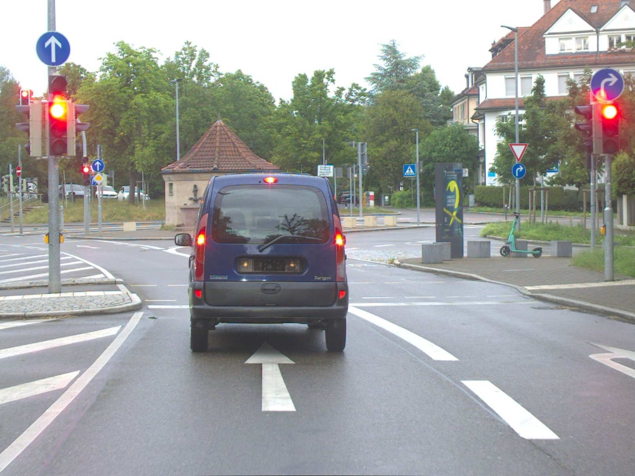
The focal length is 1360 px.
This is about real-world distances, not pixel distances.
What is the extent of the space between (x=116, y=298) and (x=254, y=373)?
790cm

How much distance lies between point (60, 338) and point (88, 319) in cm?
232

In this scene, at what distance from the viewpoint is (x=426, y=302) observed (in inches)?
843

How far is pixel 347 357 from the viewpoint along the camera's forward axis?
13.7 meters

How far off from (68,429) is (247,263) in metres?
4.27

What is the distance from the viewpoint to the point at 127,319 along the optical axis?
59.7ft

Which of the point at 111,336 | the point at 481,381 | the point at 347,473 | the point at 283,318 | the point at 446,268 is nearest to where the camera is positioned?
the point at 347,473

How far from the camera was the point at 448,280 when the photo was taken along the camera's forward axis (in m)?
27.0

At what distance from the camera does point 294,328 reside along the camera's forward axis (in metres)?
13.4

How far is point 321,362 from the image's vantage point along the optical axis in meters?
13.4

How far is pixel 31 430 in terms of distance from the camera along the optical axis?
9.34m

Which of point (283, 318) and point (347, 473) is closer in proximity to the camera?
point (347, 473)

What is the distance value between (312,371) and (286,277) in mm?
1088

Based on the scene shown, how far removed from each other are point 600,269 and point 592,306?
827cm

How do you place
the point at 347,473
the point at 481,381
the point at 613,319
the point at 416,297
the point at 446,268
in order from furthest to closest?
1. the point at 446,268
2. the point at 416,297
3. the point at 613,319
4. the point at 481,381
5. the point at 347,473

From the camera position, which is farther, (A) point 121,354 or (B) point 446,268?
(B) point 446,268

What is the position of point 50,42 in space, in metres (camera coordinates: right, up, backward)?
(-4.44, 3.23, -22.53)

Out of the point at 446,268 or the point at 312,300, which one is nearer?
the point at 312,300

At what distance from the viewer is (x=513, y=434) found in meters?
9.22

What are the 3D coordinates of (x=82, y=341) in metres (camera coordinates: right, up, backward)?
(-2.67, -1.17, -15.44)

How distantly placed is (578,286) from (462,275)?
461cm

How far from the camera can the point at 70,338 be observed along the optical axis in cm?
1578

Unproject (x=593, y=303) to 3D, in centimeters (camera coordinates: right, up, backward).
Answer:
(402, -95, -1984)
